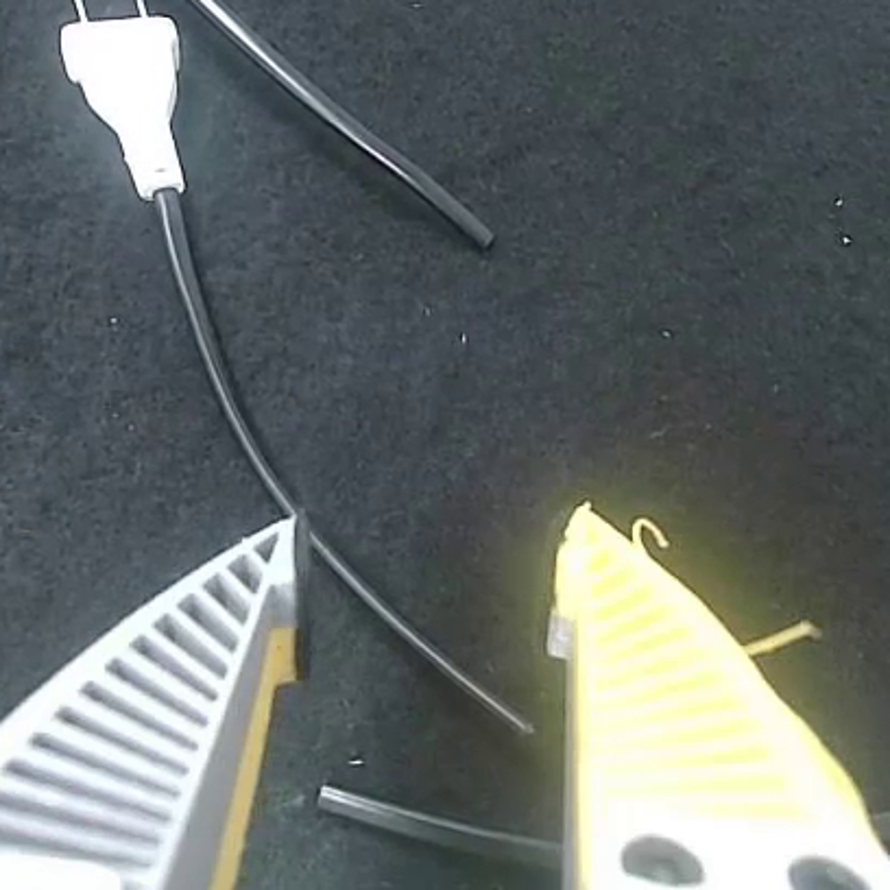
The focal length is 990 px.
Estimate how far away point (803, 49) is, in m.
0.250
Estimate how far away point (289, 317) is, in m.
0.197
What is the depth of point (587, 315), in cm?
20.9
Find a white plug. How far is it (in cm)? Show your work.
Location: (121, 59)
Opposite edges: (83, 92), (175, 88)
Size in pixels = sqrt((175 - 83)^2 + (92 - 88)^2) = 92 px
Physical size: about 1.8 cm
Distance from the camera = focal length * physical size / size in pixels = 990 * 1.8 / 92 = 19.4 cm
